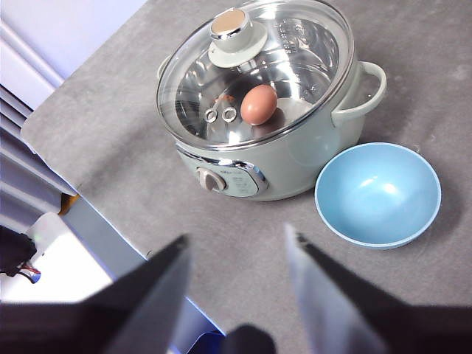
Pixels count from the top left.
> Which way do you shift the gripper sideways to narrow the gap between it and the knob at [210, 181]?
left
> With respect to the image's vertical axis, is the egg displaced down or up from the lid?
down
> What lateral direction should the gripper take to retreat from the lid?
left
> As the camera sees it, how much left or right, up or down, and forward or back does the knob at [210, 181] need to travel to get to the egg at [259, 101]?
5.9cm to the right, 10.1cm up and 4.1cm forward
